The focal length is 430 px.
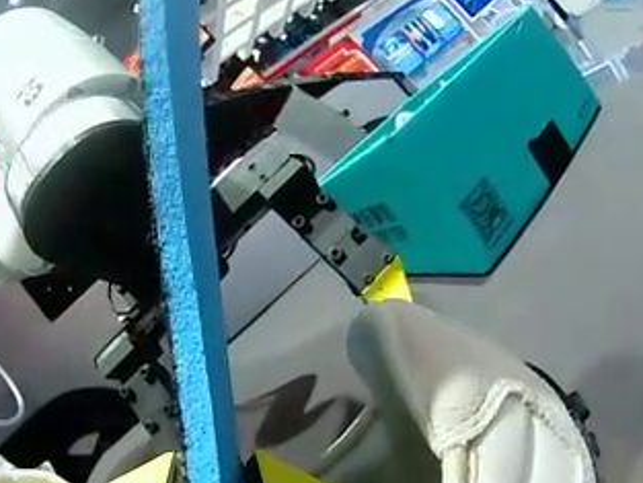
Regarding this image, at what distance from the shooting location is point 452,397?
0.088 m

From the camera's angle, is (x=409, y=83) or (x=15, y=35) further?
(x=409, y=83)

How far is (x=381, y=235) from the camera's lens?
475 millimetres

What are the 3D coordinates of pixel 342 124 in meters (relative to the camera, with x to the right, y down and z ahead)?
(0.045, -0.218, 0.798)

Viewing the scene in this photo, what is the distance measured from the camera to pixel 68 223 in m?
0.139

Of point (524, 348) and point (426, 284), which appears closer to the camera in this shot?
point (524, 348)

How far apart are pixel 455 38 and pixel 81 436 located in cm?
757.7

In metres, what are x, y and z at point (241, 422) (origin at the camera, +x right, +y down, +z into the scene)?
(-0.087, 0.207, 0.463)

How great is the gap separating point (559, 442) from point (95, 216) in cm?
16.6

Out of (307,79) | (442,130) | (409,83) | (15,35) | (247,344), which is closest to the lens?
(15,35)

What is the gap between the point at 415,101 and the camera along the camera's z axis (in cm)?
69.7

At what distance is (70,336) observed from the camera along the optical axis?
7.498 ft

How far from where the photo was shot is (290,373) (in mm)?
498

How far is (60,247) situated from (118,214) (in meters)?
0.026

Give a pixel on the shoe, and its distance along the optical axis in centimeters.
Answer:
(494, 465), 7.8 centimeters

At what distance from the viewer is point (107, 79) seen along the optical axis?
20.0 centimetres

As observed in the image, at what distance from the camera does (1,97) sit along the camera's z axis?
203 mm

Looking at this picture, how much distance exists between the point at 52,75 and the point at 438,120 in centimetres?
28.4

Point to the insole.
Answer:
(175, 134)
